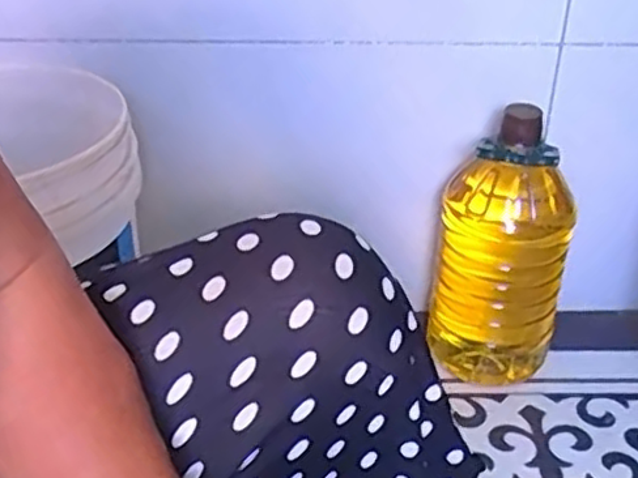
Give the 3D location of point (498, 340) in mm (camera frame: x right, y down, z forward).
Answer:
(227, 128, 996)

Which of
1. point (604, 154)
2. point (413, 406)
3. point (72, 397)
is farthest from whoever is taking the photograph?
point (604, 154)

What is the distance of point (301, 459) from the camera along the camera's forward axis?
0.47 m

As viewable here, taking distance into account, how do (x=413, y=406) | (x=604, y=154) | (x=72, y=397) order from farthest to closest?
(x=604, y=154), (x=413, y=406), (x=72, y=397)

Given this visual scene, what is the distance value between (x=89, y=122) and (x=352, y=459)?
56.7cm

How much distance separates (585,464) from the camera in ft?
2.93

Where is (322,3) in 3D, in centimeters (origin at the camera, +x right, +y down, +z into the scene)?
(0.4, -27.8, 93.0)

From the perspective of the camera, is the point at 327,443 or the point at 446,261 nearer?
the point at 327,443

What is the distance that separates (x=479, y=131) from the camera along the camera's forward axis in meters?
0.96

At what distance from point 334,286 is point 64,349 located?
0.15 meters

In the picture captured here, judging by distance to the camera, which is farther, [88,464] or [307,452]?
[307,452]

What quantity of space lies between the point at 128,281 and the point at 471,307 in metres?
0.59

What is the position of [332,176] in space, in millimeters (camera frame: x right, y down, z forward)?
(17, -77, 978)

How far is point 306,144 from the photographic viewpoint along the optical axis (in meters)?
0.97

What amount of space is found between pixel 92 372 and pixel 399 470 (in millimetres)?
235

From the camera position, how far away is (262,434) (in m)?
0.45

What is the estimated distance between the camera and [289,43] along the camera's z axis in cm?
93.7

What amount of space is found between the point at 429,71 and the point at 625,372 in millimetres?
464

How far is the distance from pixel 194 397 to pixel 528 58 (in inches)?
25.90

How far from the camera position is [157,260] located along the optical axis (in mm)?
460

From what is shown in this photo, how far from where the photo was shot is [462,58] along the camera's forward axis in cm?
93.1

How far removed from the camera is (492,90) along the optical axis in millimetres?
938

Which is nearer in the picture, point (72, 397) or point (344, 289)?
point (72, 397)
